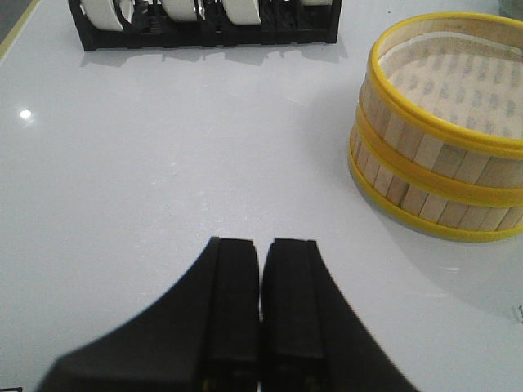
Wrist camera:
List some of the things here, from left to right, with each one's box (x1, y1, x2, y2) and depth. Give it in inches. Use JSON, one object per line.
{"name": "black dish rack", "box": [69, 0, 342, 51], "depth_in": 25.7}
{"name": "round wooden basket", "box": [349, 12, 523, 241], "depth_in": 12.9}

